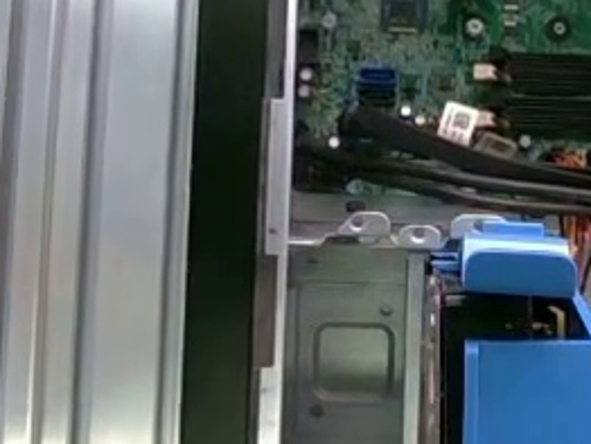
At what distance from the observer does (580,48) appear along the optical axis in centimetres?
39.0

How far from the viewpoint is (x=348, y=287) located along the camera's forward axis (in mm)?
417

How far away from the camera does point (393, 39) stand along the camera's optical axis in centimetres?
40.2

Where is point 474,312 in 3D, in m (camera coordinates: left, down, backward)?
(-0.026, 0.013, -0.128)

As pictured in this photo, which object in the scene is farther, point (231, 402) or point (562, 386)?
point (231, 402)

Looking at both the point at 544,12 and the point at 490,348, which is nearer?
the point at 490,348

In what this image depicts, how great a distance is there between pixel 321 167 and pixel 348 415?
11.8 cm

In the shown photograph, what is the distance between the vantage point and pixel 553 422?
0.118 m

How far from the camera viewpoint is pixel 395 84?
1.300ft

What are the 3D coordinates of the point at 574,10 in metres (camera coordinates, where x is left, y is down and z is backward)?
(-0.127, -0.097, -0.391)

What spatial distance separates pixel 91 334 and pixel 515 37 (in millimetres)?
239

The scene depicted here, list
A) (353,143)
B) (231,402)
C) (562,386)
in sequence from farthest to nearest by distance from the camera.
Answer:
(353,143) > (231,402) > (562,386)

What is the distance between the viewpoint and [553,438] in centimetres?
11.8

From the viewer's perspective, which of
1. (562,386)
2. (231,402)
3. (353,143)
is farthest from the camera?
(353,143)

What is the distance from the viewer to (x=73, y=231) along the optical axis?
44.0 centimetres

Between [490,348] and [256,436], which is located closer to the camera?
[490,348]

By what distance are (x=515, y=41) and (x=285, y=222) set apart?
18.9cm

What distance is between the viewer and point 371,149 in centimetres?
35.5

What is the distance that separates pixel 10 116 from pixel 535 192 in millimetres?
255

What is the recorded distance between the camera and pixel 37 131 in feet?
1.455

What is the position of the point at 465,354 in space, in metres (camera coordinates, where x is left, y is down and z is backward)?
(-0.023, 0.018, -0.121)

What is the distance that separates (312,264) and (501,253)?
0.298 metres

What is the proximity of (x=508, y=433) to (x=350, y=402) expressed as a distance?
302 mm
